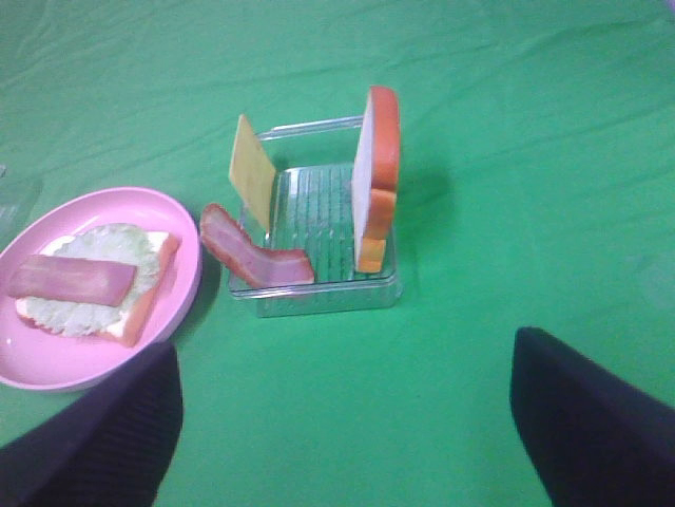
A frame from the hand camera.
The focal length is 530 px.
### Looking at the image, how far left or right of the fingertips is the plate at [38, 359]?
It comes to 24.1 centimeters left.

### Is it a move to the right to line the TCP up with the bread slice at [378, 152]? (yes/no)
Yes

### Determine if the end effector, advanced 49 centimeters along its pointing direction, would still be short of the plate at [38, 359]. (yes/no)
No

### What's the approach distance from the fingertips to the bread slice at [378, 152]?
That'd be 25.4 centimeters.

